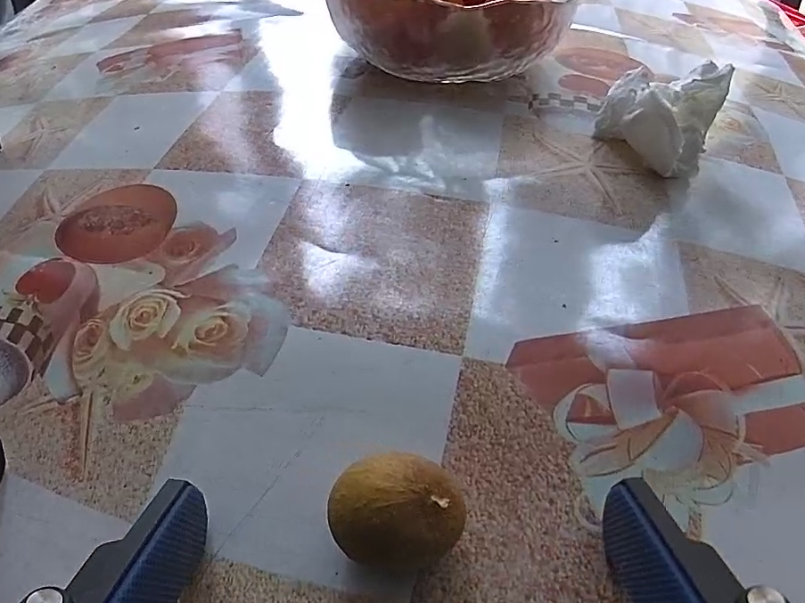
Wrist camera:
1. With view-space z negative in front of the camera, would the tan oval fruit near (397, 512) or the crumpled white tissue have a z of greater magnitude? Answer the tan oval fruit near (397, 512) or the crumpled white tissue.
the crumpled white tissue
2. Using pixel coordinates with the origin at the top-left corner, does the tan oval fruit near (397, 512) have a smaller x value than the crumpled white tissue?
yes
3. If a depth map placed the crumpled white tissue at the distance where the tan oval fruit near (397, 512) really is, would the mapped distance for the crumpled white tissue be too low or too high?
too low
4. If an outpainting tool extended the scene outward past the tan oval fruit near (397, 512), away from the crumpled white tissue, which border would grow, right or left?
left
5. Reading the image line by line, starting at the top like a page of text, which of the tan oval fruit near (397, 512) or the crumpled white tissue comes earlier?
the crumpled white tissue
